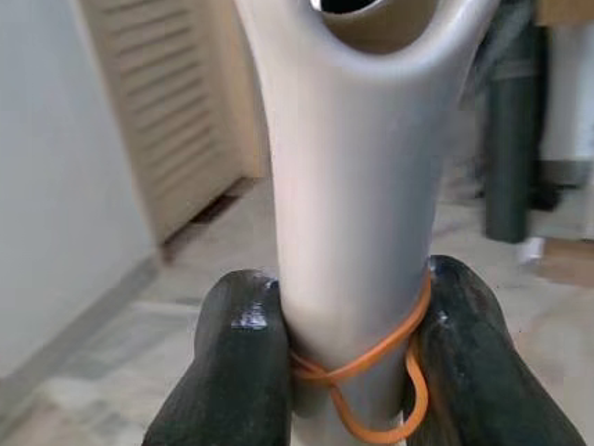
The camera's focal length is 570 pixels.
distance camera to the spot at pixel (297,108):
6.3 centimeters.
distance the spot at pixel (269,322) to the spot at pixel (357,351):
1.3 centimeters.
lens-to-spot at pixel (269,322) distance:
7.7 centimeters.
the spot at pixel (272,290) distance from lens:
8.4 centimeters.
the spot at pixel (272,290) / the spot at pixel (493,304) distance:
3.2 centimeters.
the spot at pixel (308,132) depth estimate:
6.4 centimeters.
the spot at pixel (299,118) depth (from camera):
6.4 centimeters.
